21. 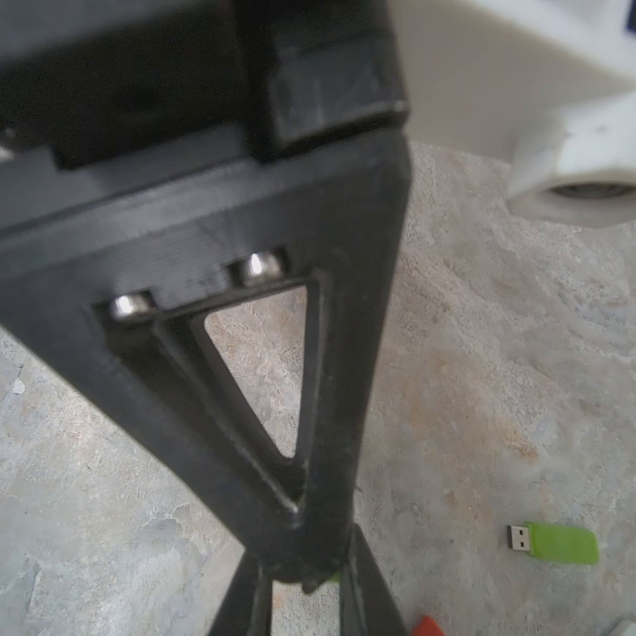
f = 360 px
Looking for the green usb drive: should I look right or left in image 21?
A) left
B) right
B
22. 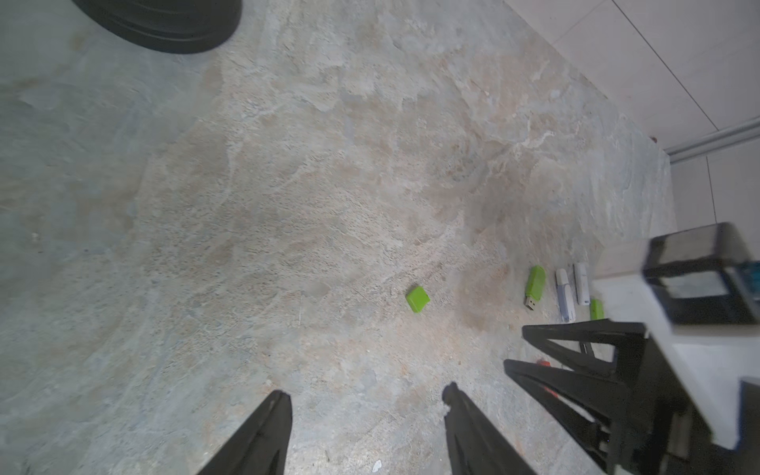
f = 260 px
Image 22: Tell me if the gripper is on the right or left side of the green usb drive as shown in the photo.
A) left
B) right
A
